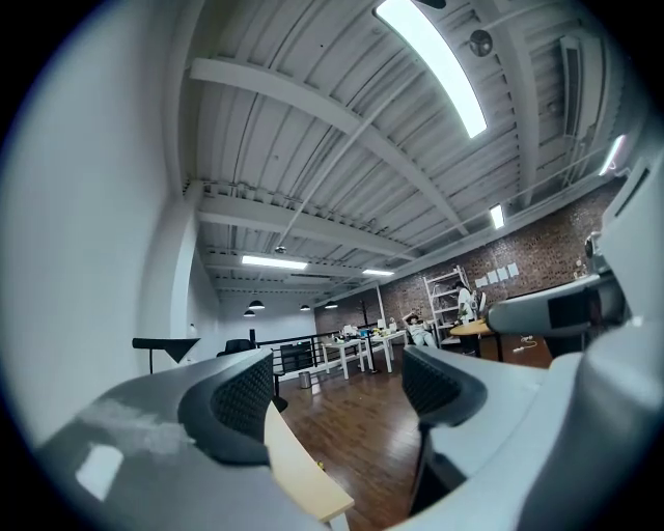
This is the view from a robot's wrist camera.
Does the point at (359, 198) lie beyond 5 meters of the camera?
no

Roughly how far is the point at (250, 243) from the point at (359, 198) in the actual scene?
Around 2.27 meters.

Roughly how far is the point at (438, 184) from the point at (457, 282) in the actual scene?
Roughly 2.24 meters in a straight line.

